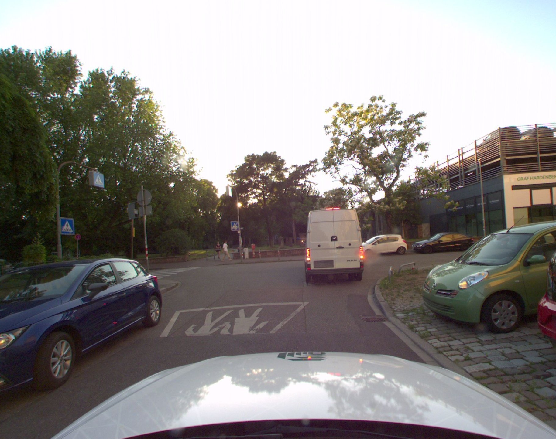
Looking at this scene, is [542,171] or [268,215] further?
[268,215]

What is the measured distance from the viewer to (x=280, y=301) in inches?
296

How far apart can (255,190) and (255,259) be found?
74.7 feet

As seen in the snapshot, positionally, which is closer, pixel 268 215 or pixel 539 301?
pixel 539 301

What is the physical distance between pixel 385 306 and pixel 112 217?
33.1 meters

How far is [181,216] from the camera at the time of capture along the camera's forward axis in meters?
35.7

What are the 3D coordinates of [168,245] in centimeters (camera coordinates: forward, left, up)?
(2860, 1026, -251)

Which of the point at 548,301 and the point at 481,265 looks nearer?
the point at 548,301

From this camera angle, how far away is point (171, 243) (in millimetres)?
28527

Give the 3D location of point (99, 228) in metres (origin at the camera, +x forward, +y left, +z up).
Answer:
(33.26, 19.18, -1.09)

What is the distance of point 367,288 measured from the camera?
8820 mm

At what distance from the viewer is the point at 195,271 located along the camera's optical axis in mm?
18547

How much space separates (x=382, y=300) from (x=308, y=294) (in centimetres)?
232

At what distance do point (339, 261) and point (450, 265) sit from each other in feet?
14.8

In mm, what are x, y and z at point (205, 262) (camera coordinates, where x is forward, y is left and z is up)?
(25927, 6241, -3734)

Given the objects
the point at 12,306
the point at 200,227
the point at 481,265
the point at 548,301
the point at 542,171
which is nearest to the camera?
the point at 548,301

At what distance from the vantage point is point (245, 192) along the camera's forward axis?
1677 inches

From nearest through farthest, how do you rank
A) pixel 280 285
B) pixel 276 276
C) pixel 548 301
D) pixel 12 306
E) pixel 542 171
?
1. pixel 548 301
2. pixel 12 306
3. pixel 280 285
4. pixel 276 276
5. pixel 542 171

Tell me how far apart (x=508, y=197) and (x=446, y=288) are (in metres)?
25.3

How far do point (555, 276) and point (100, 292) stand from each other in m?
5.74

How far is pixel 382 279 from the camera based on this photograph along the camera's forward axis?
9.33 meters

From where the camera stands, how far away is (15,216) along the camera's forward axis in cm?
3329

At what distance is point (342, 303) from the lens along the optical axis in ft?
23.1
